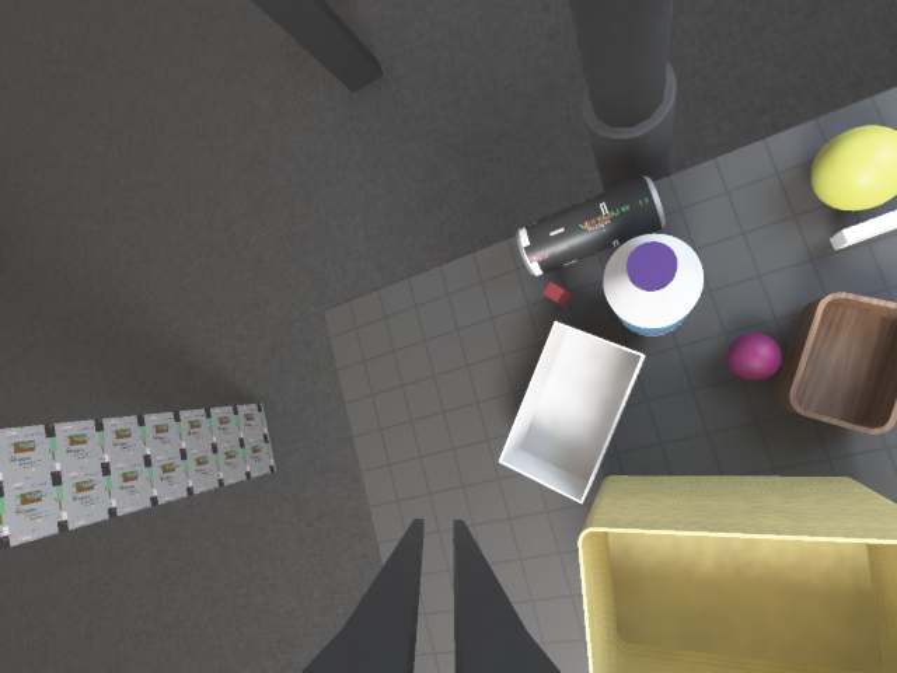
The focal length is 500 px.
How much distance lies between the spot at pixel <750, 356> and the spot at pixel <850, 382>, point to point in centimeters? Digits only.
9.0
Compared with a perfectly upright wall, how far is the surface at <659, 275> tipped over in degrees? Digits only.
89
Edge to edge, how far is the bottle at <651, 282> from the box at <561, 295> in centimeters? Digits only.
4.1
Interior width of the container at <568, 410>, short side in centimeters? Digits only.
7.8
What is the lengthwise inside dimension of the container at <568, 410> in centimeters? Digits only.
13.8
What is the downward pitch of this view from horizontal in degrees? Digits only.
68
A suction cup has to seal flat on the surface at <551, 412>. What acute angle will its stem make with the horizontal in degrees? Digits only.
90
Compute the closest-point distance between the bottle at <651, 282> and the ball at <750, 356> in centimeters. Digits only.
4.4
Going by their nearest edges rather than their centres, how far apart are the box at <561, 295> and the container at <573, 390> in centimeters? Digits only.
1.9
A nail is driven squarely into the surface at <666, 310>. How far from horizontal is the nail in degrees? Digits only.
28
